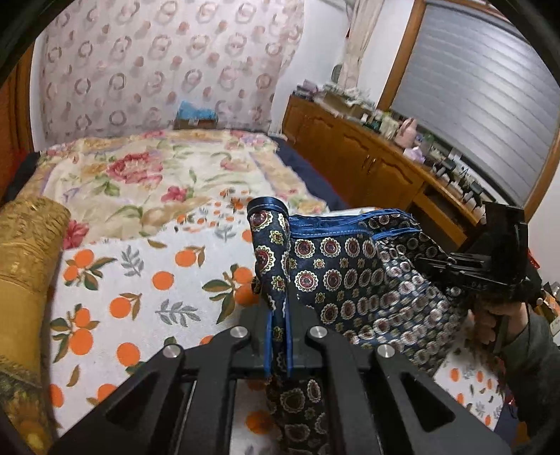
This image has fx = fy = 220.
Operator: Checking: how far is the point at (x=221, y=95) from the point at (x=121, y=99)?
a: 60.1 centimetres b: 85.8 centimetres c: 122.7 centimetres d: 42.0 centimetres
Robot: b
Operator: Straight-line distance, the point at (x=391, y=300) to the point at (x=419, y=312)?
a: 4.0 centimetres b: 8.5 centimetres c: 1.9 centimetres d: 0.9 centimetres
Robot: a
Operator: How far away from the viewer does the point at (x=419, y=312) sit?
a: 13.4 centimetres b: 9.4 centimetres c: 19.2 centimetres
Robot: c
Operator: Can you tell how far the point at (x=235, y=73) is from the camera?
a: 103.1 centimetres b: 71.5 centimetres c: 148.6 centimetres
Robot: c
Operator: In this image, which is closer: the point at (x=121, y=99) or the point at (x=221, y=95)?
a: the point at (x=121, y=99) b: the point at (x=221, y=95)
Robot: a
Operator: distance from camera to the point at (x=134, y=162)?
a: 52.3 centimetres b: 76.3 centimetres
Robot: b
